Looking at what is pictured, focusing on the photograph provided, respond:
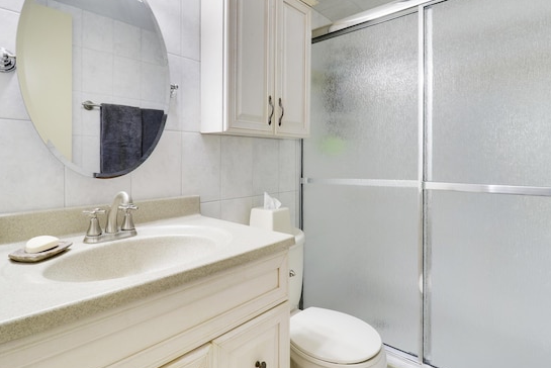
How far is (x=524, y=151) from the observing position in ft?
3.97

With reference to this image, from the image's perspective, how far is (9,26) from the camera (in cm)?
83

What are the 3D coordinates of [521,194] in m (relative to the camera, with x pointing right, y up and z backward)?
(1.02, -0.04, -1.23)

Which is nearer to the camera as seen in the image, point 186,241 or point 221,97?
point 186,241

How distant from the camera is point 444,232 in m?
1.42

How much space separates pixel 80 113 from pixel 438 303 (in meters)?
1.72

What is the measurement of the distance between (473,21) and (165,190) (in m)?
1.54

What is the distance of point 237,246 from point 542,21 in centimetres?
146

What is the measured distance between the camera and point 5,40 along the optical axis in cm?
82

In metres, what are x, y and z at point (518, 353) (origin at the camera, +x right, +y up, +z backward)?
(1.04, -0.72, -1.28)

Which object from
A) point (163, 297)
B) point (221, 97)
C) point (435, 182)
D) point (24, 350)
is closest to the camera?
point (24, 350)

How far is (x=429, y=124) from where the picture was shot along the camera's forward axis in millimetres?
1430

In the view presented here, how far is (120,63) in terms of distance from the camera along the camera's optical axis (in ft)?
3.46

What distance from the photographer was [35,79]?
87cm

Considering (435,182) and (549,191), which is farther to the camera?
(435,182)

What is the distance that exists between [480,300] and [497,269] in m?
0.17

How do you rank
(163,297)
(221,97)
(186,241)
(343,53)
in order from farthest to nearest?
(343,53) > (221,97) > (186,241) > (163,297)

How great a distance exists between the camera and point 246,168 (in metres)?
1.55

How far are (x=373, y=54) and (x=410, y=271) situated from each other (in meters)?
1.18

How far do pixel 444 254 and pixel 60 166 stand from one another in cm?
163

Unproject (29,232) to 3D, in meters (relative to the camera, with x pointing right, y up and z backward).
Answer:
(-0.72, -0.14, -0.86)

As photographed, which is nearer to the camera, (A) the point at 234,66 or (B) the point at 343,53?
(A) the point at 234,66

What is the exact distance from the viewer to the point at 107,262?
0.87m
